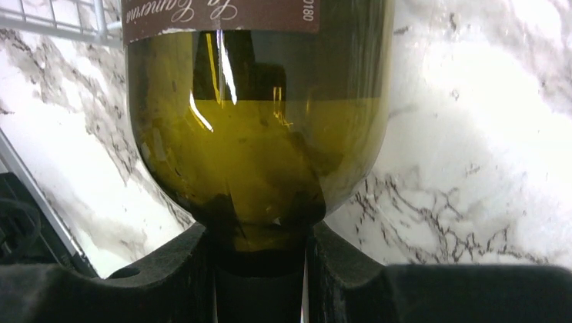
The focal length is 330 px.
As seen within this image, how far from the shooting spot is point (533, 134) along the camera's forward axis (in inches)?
5.11

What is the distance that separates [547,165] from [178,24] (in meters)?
0.140

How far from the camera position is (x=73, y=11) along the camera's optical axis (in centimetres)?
20.5

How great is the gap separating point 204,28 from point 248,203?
45 millimetres

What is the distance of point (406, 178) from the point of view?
149 millimetres

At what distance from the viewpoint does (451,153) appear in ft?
0.462

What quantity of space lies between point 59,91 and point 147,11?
0.180 metres

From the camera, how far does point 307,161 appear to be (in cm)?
8.8

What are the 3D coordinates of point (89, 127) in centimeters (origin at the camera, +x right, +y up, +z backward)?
(-12.8, 2.2, -21.4)

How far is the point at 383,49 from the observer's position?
99 mm

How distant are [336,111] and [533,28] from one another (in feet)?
0.311

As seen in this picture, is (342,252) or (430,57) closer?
(342,252)

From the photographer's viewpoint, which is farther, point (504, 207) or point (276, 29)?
point (504, 207)

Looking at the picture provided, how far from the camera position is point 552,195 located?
0.130 meters

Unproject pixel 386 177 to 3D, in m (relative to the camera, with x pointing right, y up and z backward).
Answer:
(0.045, -0.007, -0.152)

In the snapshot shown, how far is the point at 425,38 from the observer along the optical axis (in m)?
0.139

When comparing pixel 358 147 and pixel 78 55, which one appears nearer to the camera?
pixel 358 147

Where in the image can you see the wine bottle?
[257,134]
